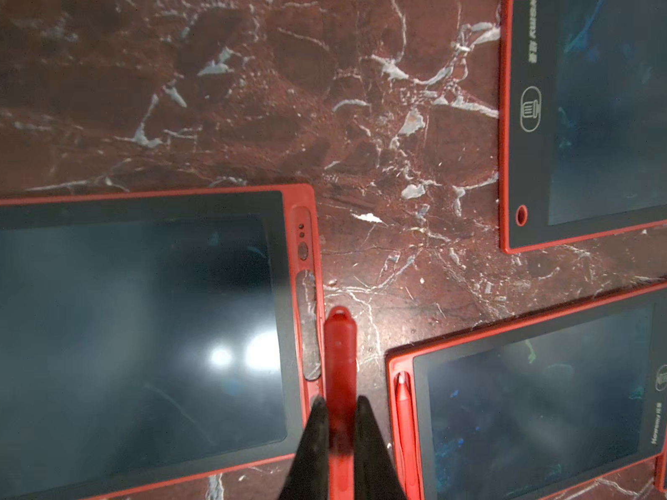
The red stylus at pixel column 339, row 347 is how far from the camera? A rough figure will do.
The camera is 8 cm from the red stylus at pixel column 339, row 347.

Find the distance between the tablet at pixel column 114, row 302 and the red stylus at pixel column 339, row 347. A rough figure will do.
About 11 cm apart.

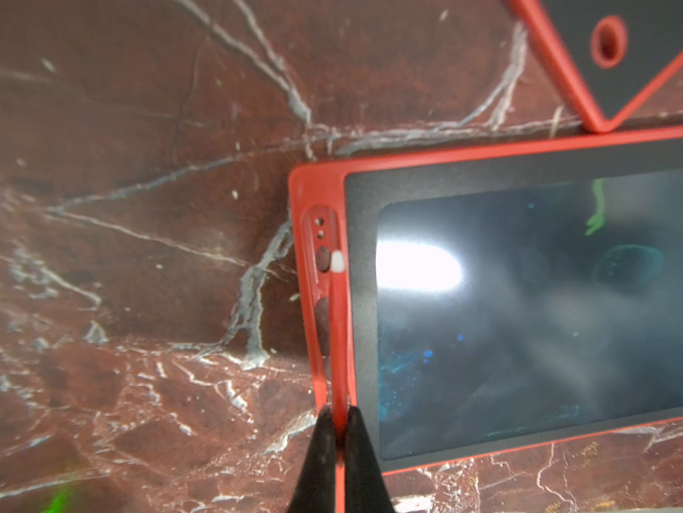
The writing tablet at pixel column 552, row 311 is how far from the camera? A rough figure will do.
The camera is 11 cm from the writing tablet at pixel column 552, row 311.

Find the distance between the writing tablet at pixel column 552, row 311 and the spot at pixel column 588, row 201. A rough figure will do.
About 4 cm apart.

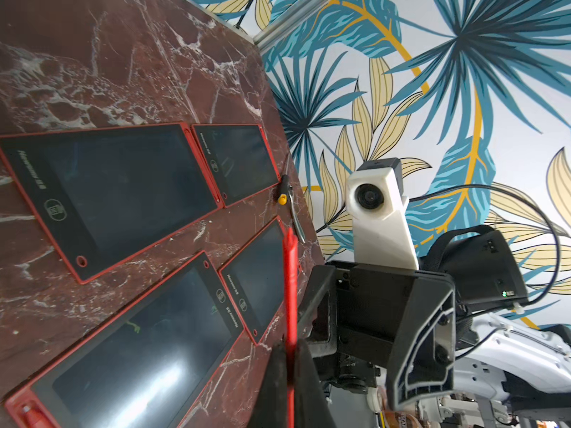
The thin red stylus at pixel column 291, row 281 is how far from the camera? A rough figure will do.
The camera is 7 cm from the thin red stylus at pixel column 291, row 281.

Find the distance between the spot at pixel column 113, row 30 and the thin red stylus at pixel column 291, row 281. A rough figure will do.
About 44 cm apart.

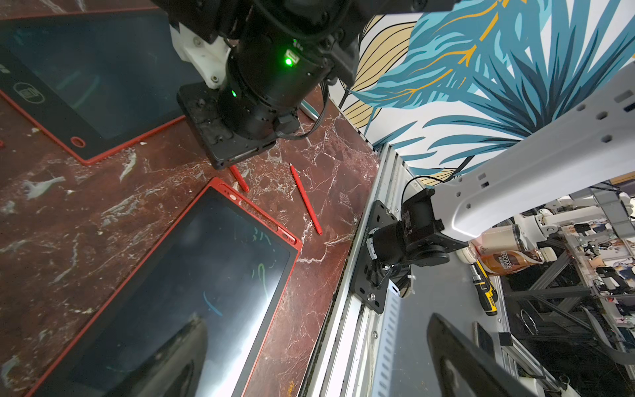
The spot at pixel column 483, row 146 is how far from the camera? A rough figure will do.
The camera is 54 cm from the spot at pixel column 483, row 146.

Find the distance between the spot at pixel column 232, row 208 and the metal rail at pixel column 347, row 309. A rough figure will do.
About 22 cm apart.

